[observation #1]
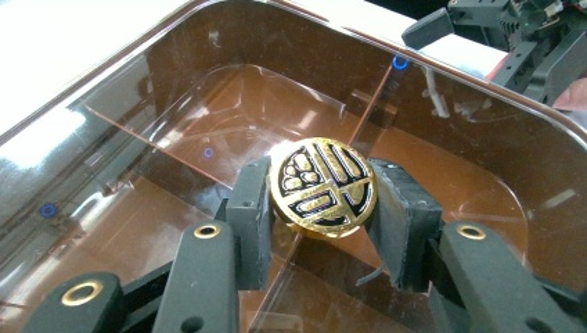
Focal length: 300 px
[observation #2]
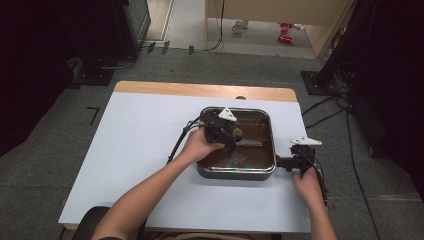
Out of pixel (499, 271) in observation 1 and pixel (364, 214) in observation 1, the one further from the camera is pixel (364, 214) in observation 1.
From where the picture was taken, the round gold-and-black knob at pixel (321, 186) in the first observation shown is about nine centimetres away.
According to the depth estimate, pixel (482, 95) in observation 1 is eighteen centimetres from the camera.
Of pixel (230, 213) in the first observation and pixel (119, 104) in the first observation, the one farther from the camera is pixel (119, 104) in the first observation.
